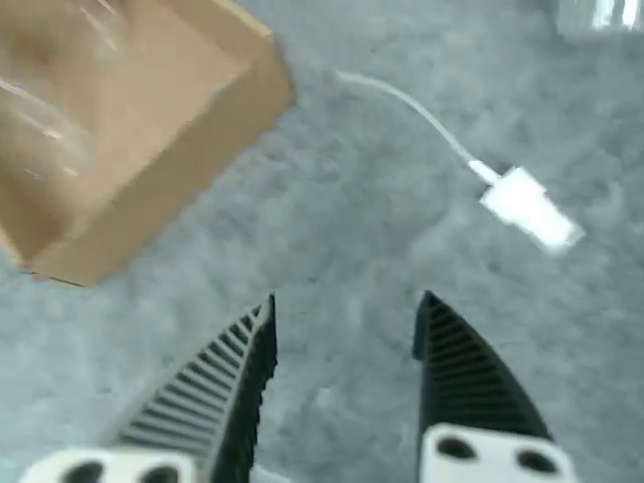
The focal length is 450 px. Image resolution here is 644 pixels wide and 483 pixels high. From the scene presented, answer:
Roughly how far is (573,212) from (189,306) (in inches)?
7.86

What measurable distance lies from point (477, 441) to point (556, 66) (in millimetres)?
241

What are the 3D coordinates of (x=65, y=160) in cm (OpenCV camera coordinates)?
(-16.1, -5.2, 28.9)

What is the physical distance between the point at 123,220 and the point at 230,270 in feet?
0.19

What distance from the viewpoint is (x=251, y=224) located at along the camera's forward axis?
0.25 metres

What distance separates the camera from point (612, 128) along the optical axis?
232mm

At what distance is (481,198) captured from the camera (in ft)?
0.76

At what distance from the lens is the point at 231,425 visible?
8.4cm

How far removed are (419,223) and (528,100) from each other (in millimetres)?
92

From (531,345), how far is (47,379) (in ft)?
0.80

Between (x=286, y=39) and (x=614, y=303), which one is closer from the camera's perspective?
(x=614, y=303)

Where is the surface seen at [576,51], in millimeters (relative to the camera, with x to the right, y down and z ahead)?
(141, -105, 250)

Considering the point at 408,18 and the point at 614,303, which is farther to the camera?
the point at 408,18

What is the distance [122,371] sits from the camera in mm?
236

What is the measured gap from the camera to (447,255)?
22.6cm

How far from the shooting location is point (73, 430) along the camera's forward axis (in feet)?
0.76

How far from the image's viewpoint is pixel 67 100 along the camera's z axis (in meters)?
0.30

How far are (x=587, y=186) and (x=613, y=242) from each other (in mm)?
30

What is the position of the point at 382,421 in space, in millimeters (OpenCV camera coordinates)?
(29, 81, 207)

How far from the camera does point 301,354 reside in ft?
0.73

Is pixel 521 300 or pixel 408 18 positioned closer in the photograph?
pixel 521 300
